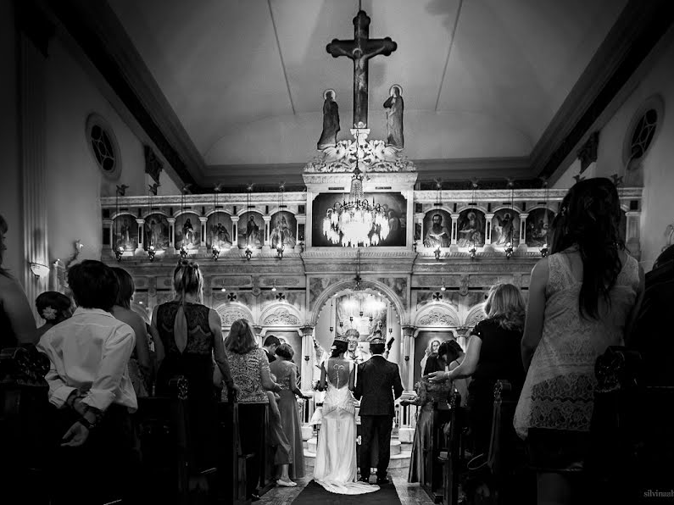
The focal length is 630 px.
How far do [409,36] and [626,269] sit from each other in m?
13.2

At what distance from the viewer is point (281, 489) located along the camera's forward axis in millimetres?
8045

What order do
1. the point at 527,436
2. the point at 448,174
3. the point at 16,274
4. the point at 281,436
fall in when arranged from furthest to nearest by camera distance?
the point at 448,174 → the point at 16,274 → the point at 281,436 → the point at 527,436

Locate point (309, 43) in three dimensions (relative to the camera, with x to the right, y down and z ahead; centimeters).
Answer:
(-68, -505, 1515)

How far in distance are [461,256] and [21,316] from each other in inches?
425

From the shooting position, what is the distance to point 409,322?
13.1 metres

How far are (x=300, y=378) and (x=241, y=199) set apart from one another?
403cm

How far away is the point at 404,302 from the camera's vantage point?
43.0 ft

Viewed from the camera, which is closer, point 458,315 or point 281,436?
point 281,436

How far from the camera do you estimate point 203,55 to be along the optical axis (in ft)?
48.1

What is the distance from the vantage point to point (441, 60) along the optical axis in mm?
15712

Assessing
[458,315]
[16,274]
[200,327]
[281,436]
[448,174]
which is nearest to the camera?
[200,327]

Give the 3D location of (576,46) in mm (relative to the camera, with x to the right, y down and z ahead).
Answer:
(4845, -4184, 12720)

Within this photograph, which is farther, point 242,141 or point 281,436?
point 242,141

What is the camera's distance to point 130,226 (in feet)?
44.3

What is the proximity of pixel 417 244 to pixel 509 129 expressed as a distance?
6865 millimetres

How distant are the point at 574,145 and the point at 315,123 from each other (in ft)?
24.7

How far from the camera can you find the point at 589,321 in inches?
104

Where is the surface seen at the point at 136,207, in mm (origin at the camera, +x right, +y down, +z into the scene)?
(-4298, -970, 13392)

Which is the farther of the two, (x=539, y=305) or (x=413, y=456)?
(x=413, y=456)

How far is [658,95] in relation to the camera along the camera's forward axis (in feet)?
35.4

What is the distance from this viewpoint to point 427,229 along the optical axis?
1333 centimetres

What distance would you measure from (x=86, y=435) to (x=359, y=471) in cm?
699
